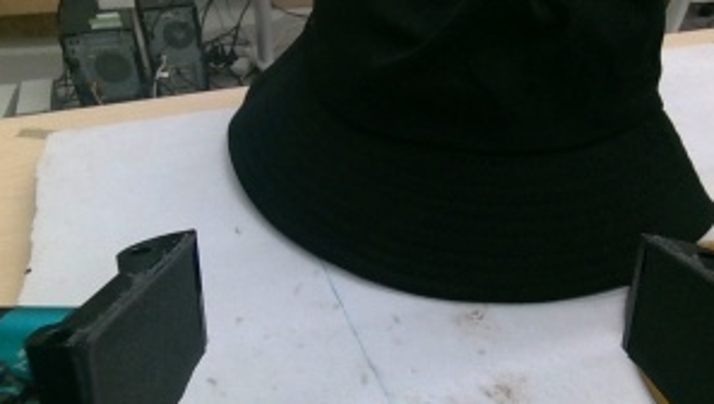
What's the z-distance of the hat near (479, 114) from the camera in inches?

9.4 inches.

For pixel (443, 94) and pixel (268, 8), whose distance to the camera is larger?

Pixel (268, 8).

